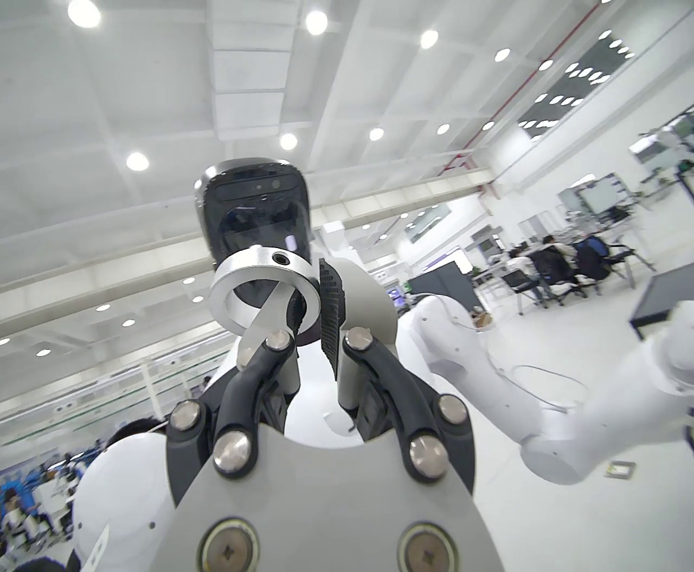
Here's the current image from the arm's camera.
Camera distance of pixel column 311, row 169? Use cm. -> 460.2 cm
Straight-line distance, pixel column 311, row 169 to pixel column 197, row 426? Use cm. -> 494.5 cm
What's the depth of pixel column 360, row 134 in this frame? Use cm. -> 446.0 cm
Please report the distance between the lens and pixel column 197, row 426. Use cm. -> 6.8 cm
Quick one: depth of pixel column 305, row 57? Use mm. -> 3121 mm
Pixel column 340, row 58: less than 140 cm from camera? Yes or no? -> No
